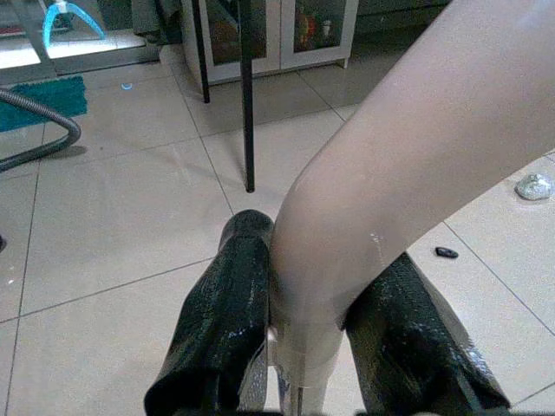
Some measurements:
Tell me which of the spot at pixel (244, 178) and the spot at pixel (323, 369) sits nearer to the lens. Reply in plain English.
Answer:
It looks like the spot at pixel (323, 369) is nearer.
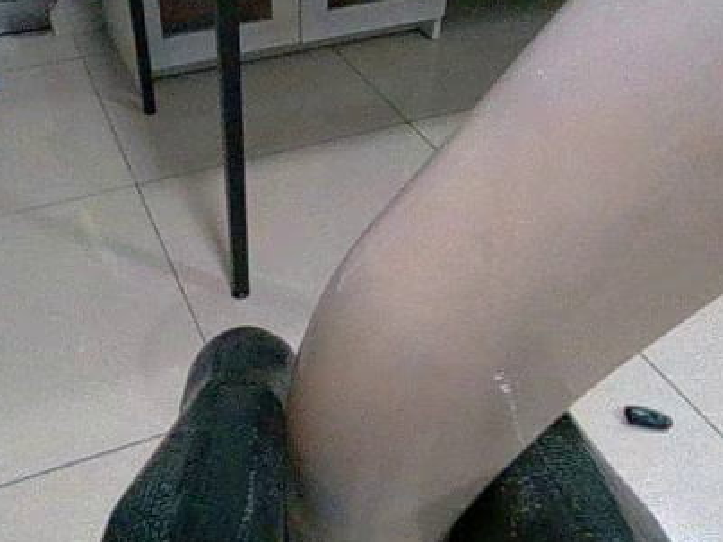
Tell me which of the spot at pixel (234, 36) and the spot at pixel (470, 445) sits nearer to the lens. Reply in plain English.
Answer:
It looks like the spot at pixel (470, 445) is nearer.
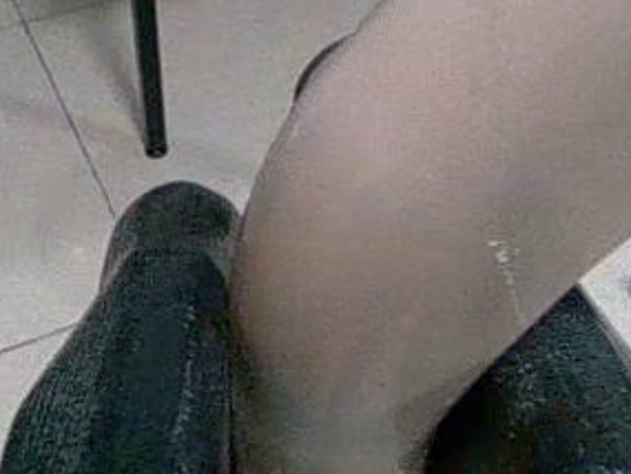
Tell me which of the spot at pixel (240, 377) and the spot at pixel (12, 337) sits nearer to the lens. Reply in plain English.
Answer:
It looks like the spot at pixel (240, 377) is nearer.
